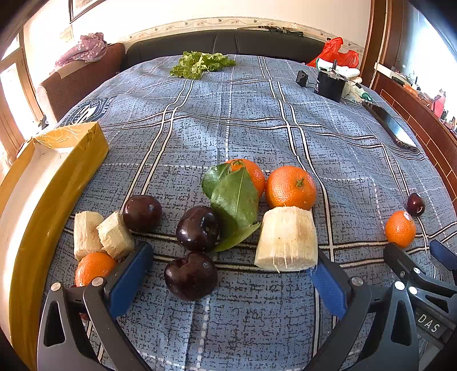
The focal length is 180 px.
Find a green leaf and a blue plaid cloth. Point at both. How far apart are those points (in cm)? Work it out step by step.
Green leaf: pixel (218, 171), depth ≈ 11.3 cm
Blue plaid cloth: pixel (167, 128), depth ≈ 18.9 cm
Gap across the image ≈ 9.0 cm
Depth gap = 18.9 - 11.3 = 7.6 cm
Total distance = √(gap across the image² + depth gap²) = √(9.0² + 7.6²) = 11.8 cm
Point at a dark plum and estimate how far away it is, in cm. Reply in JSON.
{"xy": [191, 276], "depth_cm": 8.1}
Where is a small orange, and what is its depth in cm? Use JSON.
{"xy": [289, 186], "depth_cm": 10.8}
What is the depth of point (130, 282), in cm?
7.5
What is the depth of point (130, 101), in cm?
23.5
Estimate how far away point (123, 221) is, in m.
0.10
